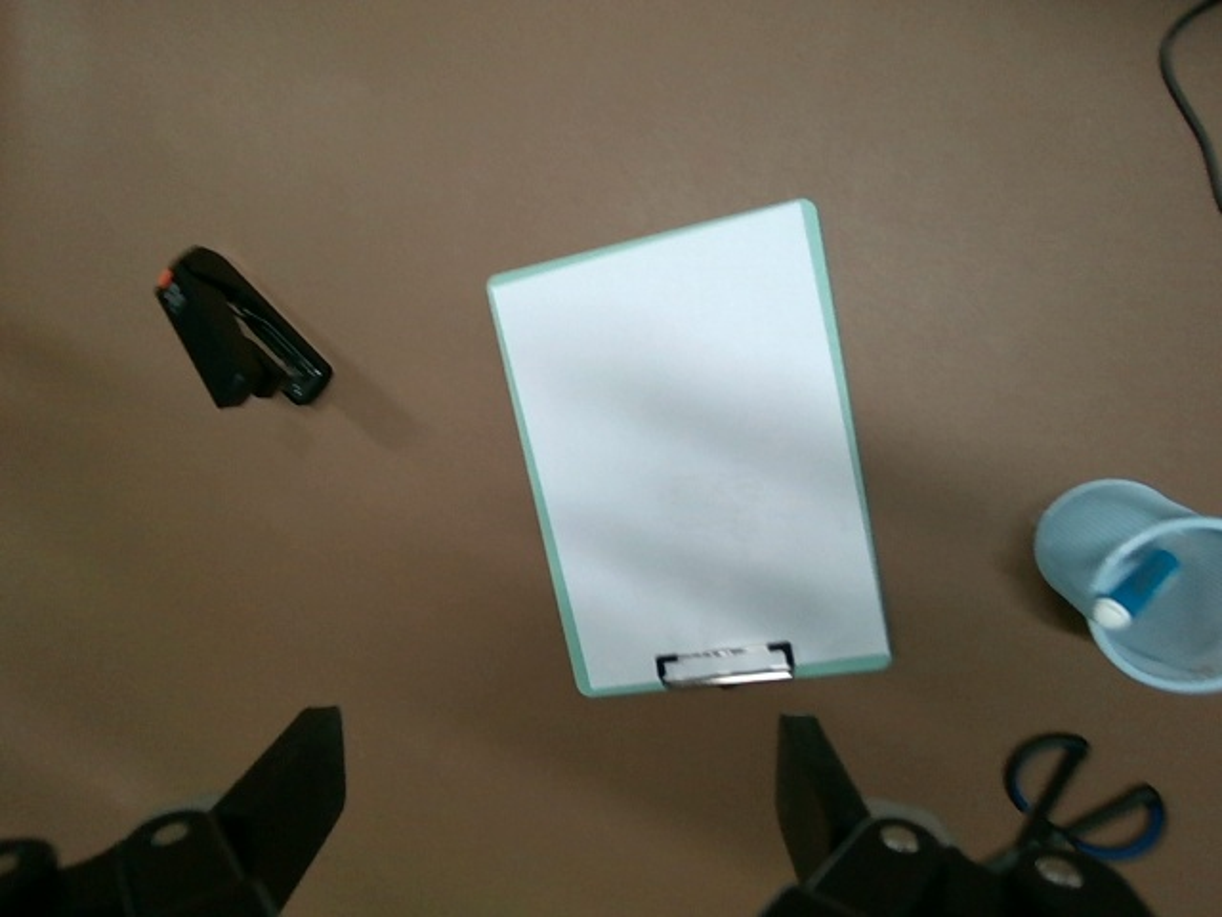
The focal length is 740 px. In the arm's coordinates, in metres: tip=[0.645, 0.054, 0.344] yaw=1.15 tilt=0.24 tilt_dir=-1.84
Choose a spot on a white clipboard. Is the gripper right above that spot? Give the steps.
White clipboard: at (676, 367)
Where the gripper would land: (713, 474)
Offset right in the image: about -0.024 m
Offset up in the image: about 0.071 m
Image right, in the arm's axes = (cos(yaw), sin(yaw)) = (cos(1.15), sin(1.15)) = (0.408, 0.913)
Image up, in the arm's axes = (-sin(yaw), cos(yaw)) = (-0.913, 0.408)
Move = offset right * image right + offset up * image up = -0.024 * (0.408, 0.913) + 0.071 * (-0.913, 0.408) = (-0.075, 0.007) m
New position = tip + move = (0.645, 0.054) + (-0.075, 0.007) = (0.570, 0.061) m
Distance to move = sqrt((-0.075)^2 + 0.007^2) = 0.075 m
Lined up (within 0.02 m)? 0.075 >= 0.02, so no
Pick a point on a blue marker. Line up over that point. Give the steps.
Blue marker: at (1114, 612)
Where the gripper would land: (713, 474)
Offset right in the image: about 0.203 m
Offset up in the image: about -0.042 m
Image right, in the arm's axes = (cos(yaw), sin(yaw)) = (cos(1.15), sin(1.15)) = (0.408, 0.913)
Image up, in the arm's axes = (-sin(yaw), cos(yaw)) = (-0.913, 0.408)
Move = offset right * image right + offset up * image up = 0.203 * (0.408, 0.913) + (-0.042) * (-0.913, 0.408) = (0.121, 0.168) m
New position = tip + move = (0.645, 0.054) + (0.121, 0.168) = (0.766, 0.222) m
Distance to move = sqrt(0.121^2 + 0.168^2) = 0.207 m
Already lined up (within 0.02 m)? 0.207 >= 0.02, so no
